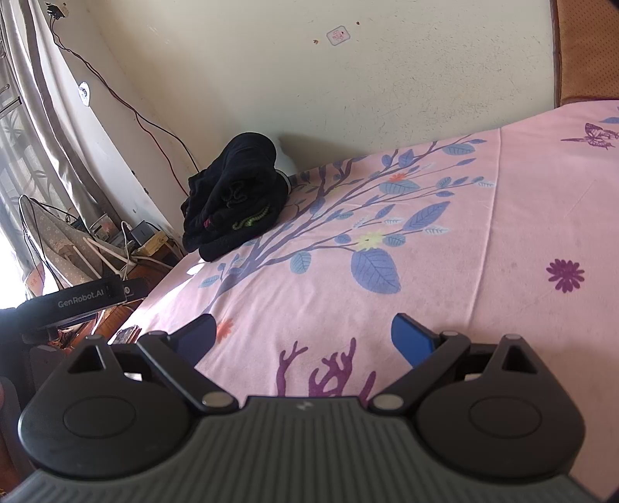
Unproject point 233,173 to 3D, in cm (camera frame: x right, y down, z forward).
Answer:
(-10.1, -11.3, 39.7)

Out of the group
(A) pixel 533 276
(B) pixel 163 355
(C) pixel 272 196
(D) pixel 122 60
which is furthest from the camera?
(D) pixel 122 60

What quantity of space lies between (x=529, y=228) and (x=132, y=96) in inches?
39.37

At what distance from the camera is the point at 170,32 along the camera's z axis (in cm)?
47.4

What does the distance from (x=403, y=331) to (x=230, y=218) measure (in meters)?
0.311

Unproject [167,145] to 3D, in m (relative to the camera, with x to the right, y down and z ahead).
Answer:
(-0.426, -0.333, 0.786)

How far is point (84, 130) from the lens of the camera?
0.816 meters

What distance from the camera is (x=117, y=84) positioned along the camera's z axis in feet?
2.168

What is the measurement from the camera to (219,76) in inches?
19.96

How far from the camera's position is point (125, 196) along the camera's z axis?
3.145 ft

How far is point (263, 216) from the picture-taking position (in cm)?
39.4

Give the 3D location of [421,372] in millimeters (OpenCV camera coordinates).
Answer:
(32, 33, 69)

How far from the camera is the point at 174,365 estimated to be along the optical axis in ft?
0.231

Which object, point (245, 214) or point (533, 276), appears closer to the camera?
point (533, 276)

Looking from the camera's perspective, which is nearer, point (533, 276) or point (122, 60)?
point (533, 276)

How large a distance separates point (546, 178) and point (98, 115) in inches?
41.14

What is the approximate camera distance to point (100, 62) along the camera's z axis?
61.1cm

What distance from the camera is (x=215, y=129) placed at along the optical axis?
0.632 metres

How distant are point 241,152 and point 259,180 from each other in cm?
6.5

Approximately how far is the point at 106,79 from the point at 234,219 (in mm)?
788

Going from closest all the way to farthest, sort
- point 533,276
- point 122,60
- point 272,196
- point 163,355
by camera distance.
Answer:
point 163,355 < point 533,276 < point 272,196 < point 122,60

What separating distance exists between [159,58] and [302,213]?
61.4 centimetres

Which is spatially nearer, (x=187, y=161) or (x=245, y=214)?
(x=245, y=214)
